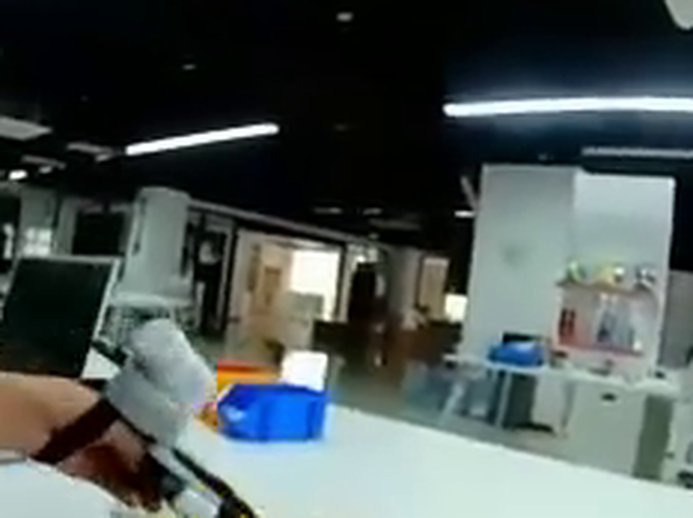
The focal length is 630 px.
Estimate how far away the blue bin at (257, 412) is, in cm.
107.2
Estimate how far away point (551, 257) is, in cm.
490.5
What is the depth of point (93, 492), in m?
0.655
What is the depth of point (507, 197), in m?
5.188
